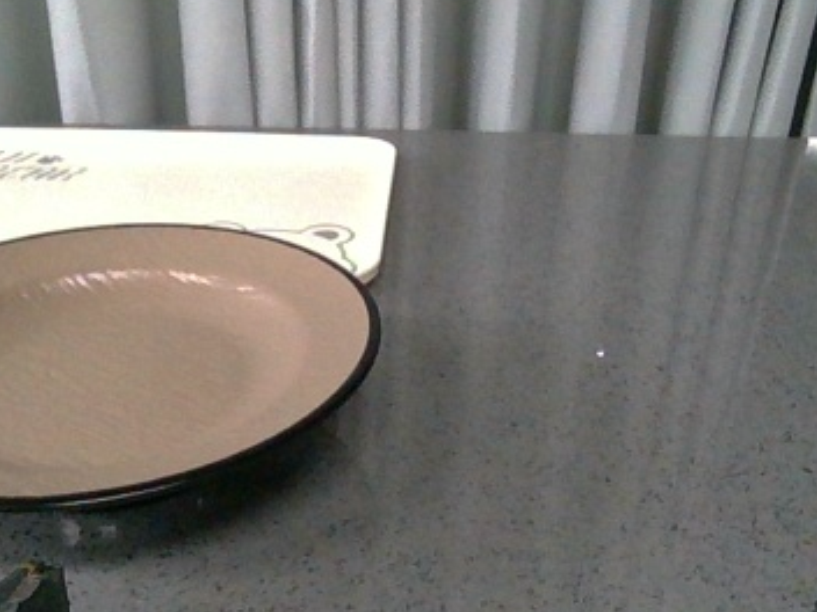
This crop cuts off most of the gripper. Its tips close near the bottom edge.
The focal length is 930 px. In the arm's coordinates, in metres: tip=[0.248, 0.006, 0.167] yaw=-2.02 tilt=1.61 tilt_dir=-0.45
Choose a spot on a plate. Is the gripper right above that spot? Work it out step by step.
Plate: pixel (87, 365)
Where the gripper would land: below the image
Offset right in the image: about -0.126 m
Offset up in the image: about 0.276 m
Image right, in the arm's axes = (cos(yaw), sin(yaw)) = (cos(-2.02), sin(-2.02)) = (-0.434, -0.901)
Image up, in the arm's axes = (-sin(yaw), cos(yaw)) = (0.901, -0.434)
Move = offset right * image right + offset up * image up = -0.126 * (-0.434, -0.901) + 0.276 * (0.901, -0.434) = (0.303, -0.006) m
Target = tip + move = (0.248, 0.006) + (0.303, -0.006) = (0.551, 0.000) m
Distance to move = sqrt(0.303^2 + (-0.006)^2) = 0.303 m
Lined up (within 0.02 m)? 0.303 >= 0.02, so no
